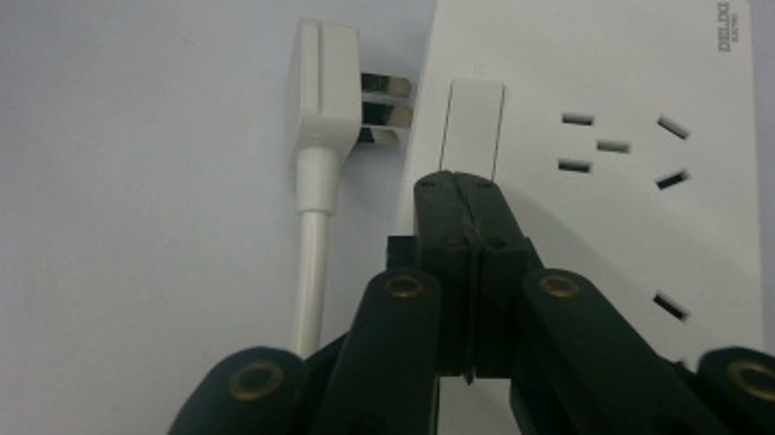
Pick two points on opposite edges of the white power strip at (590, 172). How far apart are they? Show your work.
True size ≈ 8.2 cm
Edges: (407, 162), (757, 183)
Size in the image = √((757 - 407)² + (183 - 162)²) = 351 px
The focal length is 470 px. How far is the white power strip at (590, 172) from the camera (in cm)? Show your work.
Distance from the camera = focal length × true size / size in the image = 470 × 8.2 / 351 = 11.0 cm
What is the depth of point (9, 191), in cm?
16.2
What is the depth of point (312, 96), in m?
0.116
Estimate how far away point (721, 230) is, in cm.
10.6
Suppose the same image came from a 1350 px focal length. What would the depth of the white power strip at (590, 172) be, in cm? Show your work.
Distance from the camera = focal length × true size / size in the image = 1350 × 8.2 / 351 = 31.5 cm
